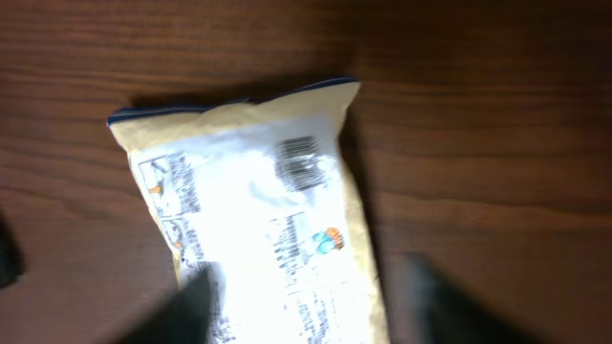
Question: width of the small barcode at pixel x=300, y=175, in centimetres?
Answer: Around 1.9 cm across.

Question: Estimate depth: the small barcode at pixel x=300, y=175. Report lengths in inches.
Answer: Depth: 5.9 in.

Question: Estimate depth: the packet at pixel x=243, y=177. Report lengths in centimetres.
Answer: 15.2 cm.

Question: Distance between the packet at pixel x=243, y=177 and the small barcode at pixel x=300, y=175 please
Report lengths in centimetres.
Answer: Looks like 2.8 cm.

